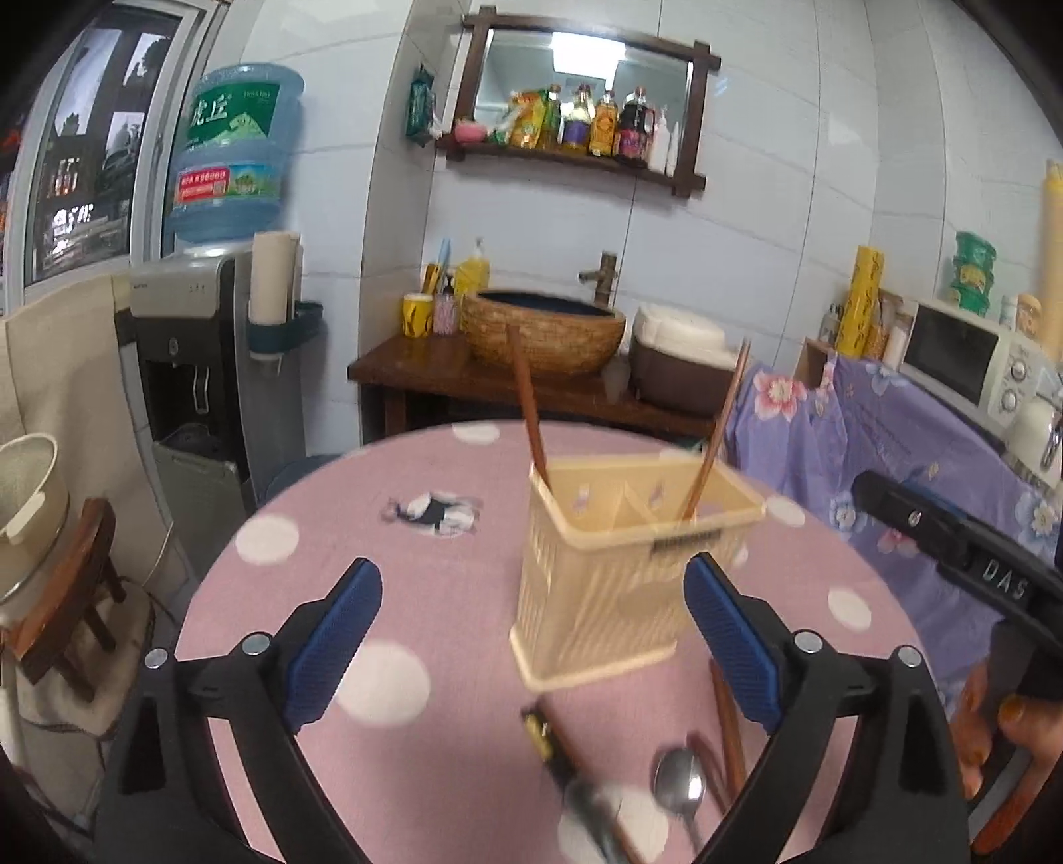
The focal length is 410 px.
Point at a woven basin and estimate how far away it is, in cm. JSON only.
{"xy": [570, 337], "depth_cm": 79.1}
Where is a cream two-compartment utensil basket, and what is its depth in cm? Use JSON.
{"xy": [606, 547], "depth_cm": 19.1}
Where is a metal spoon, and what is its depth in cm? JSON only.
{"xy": [681, 775], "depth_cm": 18.2}
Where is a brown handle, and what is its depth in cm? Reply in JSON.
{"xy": [522, 379], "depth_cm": 22.0}
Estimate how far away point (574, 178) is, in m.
0.99
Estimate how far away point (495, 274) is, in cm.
113.0
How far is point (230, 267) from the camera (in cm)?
51.2
